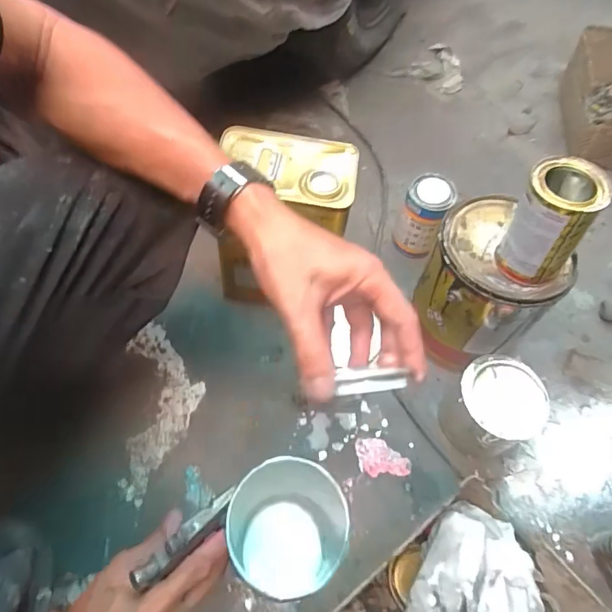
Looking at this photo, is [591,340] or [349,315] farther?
[591,340]

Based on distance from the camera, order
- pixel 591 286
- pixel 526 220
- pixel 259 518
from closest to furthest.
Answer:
pixel 259 518 → pixel 526 220 → pixel 591 286

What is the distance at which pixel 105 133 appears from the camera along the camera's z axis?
0.309 metres

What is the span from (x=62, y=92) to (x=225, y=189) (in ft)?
0.455

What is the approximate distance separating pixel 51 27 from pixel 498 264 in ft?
1.585

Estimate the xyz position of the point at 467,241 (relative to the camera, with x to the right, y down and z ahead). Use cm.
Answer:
(19.7, -8.1, 55.7)

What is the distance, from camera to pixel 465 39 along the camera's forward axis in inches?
46.61

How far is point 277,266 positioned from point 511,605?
0.420 metres

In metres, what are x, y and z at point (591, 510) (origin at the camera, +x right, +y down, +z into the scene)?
(0.357, 0.251, 0.609)

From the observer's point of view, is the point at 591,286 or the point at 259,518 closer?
the point at 259,518

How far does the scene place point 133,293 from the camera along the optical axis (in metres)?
0.424

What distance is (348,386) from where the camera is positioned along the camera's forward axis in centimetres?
30.1

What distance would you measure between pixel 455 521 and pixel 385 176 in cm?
57.7

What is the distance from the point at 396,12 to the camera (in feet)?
3.565

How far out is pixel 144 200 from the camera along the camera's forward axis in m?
0.377

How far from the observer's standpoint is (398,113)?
1.010 meters

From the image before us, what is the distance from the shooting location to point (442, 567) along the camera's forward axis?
0.486 metres

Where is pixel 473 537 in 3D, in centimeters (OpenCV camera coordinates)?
(17.3, 23.4, 50.7)

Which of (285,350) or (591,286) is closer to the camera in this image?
(285,350)

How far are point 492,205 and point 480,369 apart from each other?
20.6 cm

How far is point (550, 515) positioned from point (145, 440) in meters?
0.518

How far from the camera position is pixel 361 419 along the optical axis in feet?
2.157

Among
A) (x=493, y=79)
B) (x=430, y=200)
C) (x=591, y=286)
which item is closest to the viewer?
(x=430, y=200)
